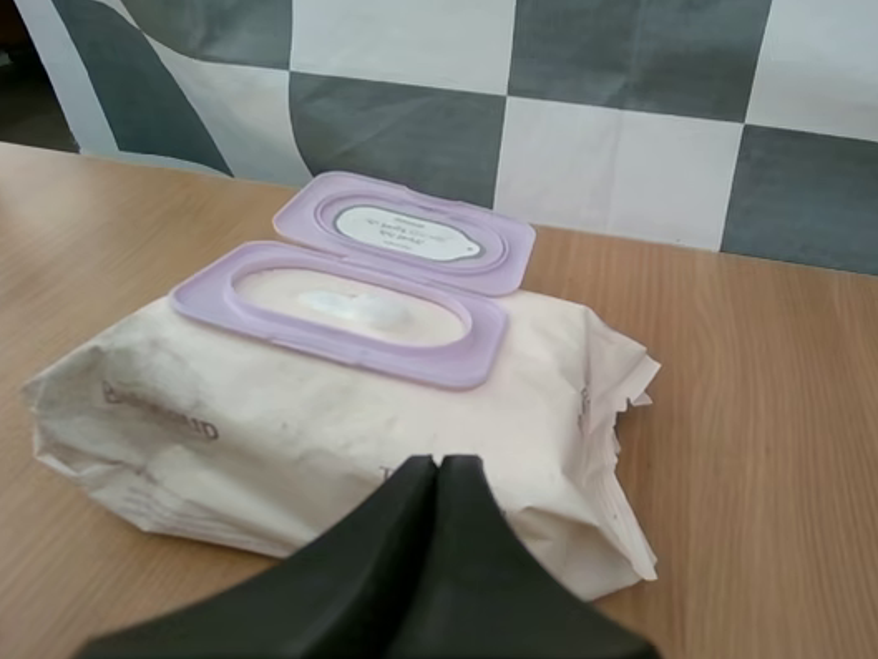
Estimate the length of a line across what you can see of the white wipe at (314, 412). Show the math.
True size ≈ 19.6 cm
Endpoints: (41, 374), (616, 454)
Size in the image = √((616 − 41)² + (454 − 374)²) = 581 px
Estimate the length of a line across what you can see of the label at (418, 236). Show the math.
True size ≈ 6.7 cm
Endpoints: (337, 216), (480, 252)
Size in the image = √((480 − 337)² + (252 − 216)²) = 147 px
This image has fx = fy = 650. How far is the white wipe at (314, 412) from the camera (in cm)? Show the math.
Depth = focal length × true size ÷ size in the image = 650 × 19.6 ÷ 581 = 21.9 cm
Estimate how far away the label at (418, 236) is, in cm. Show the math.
Depth = focal length × true size ÷ size in the image = 650 × 6.7 ÷ 147 = 29.6 cm
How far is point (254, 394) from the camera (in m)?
0.198
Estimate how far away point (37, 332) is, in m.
0.331
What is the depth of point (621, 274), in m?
0.400
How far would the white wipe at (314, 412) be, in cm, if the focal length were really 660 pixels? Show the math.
Depth = focal length × true size ÷ size in the image = 660 × 19.6 ÷ 581 = 22.3 cm
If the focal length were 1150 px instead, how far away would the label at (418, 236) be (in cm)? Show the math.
Depth = focal length × true size ÷ size in the image = 1150 × 6.7 ÷ 147 = 52.4 cm
